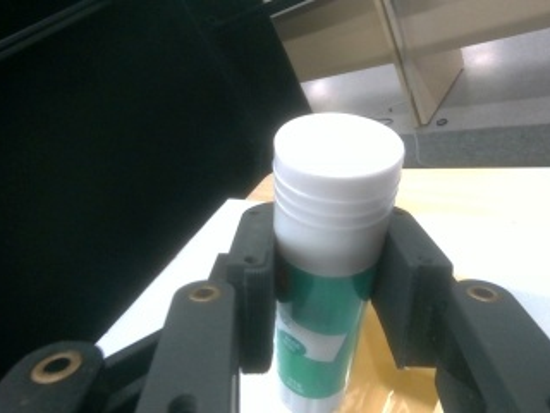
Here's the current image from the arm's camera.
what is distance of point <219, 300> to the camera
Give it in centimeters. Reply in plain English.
Its depth is about 6.9 centimetres.
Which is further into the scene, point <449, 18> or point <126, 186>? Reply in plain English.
I'd go with point <449, 18>.
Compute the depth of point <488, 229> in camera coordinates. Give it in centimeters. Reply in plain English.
It's roughly 31.4 centimetres from the lens.
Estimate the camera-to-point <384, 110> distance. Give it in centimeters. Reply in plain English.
Roughly 203.7 centimetres from the viewpoint.
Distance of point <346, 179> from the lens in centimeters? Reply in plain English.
Point <346, 179> sits about 7.1 centimetres away.
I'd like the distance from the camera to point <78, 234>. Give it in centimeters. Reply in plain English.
111.7 centimetres or so.
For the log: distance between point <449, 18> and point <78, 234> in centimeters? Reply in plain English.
approx 151.8 centimetres
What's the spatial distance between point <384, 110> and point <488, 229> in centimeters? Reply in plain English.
~185.6 centimetres
